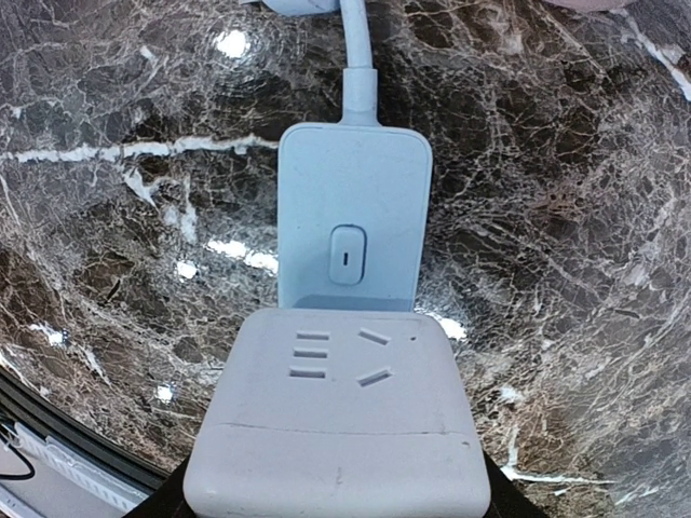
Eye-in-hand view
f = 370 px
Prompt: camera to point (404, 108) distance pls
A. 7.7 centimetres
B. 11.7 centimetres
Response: B.

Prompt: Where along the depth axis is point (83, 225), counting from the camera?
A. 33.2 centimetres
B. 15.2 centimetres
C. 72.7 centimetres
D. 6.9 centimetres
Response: B.

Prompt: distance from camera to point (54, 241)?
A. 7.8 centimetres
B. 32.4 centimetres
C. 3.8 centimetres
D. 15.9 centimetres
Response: D.

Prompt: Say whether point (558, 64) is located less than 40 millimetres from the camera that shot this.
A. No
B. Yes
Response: A.

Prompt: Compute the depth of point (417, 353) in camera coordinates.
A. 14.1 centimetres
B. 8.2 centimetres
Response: B.

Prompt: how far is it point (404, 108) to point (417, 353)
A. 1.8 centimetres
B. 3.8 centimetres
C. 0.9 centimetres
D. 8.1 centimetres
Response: D.

